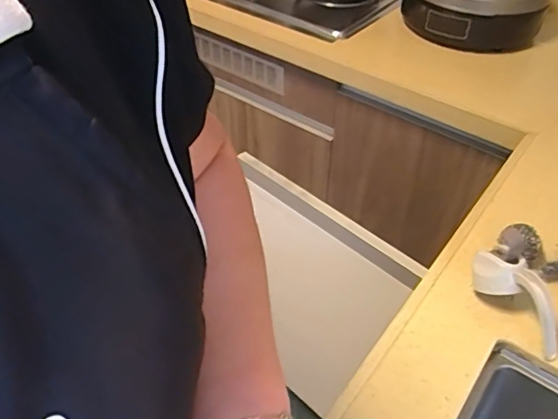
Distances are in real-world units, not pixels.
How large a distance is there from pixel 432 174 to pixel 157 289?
39.38 inches

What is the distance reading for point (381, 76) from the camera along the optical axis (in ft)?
3.346

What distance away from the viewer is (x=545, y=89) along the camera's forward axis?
101.8 cm

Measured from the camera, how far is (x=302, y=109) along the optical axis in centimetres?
125.2

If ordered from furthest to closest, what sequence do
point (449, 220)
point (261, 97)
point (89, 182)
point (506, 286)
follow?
1. point (261, 97)
2. point (449, 220)
3. point (506, 286)
4. point (89, 182)

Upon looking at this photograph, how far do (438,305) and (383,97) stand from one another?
1.773 ft

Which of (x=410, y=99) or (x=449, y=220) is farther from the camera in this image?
(x=449, y=220)

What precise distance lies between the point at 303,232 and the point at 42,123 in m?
0.725

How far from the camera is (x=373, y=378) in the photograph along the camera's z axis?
1.839ft

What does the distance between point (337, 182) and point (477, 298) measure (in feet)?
2.278

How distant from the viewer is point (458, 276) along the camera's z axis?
2.193ft

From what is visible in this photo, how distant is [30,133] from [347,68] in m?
0.976

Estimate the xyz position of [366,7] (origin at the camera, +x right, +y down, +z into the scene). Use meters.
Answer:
(0.229, -0.526, 1.306)

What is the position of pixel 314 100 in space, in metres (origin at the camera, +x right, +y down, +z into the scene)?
(0.086, -0.260, 1.214)

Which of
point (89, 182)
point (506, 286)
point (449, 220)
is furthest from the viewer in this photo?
point (449, 220)

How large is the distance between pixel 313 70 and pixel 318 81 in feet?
0.138

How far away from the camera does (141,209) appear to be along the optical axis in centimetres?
17.5

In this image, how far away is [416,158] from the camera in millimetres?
1114

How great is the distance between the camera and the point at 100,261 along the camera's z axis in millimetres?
164

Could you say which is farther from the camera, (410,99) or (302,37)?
(302,37)

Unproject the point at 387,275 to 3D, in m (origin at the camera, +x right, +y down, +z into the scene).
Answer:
(0.165, 0.099, 0.788)

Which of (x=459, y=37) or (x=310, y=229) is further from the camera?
(x=459, y=37)

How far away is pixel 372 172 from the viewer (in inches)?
48.15
